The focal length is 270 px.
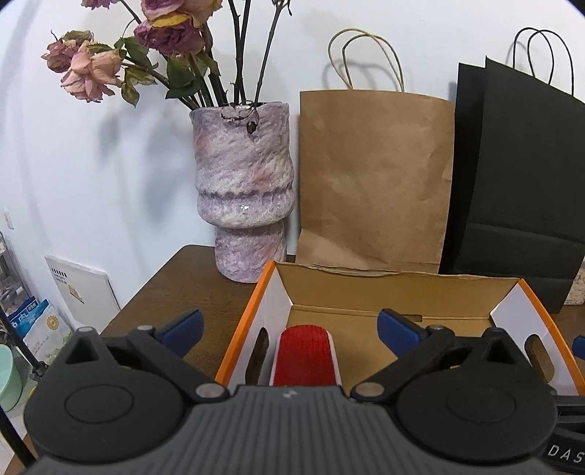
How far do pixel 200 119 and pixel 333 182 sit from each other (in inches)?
7.17

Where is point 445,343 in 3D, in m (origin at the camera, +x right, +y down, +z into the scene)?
(0.054, 0.035, 0.081)

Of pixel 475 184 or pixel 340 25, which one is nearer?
pixel 475 184

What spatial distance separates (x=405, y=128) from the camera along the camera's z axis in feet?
0.93

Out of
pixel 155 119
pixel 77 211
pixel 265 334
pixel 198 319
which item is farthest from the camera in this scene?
pixel 77 211

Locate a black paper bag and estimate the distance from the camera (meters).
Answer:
(519, 183), 0.231 meters

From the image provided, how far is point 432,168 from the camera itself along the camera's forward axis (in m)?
0.29

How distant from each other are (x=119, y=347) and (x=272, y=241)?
294mm

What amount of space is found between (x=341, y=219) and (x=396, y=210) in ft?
0.24

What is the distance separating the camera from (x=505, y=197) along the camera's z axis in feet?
0.80

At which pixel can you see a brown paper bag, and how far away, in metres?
[373, 179], 0.318 metres

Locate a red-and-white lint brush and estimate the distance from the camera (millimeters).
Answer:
[305,356], 213 millimeters

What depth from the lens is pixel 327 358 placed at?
211 mm

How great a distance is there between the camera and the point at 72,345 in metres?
0.07

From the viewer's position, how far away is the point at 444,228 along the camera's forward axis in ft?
1.02

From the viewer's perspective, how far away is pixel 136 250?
0.56 metres

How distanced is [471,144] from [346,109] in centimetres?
15.9

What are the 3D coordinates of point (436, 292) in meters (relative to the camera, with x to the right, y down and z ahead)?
(0.171, 0.057, 0.286)

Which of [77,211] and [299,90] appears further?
[77,211]

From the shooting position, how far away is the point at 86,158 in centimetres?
47.7
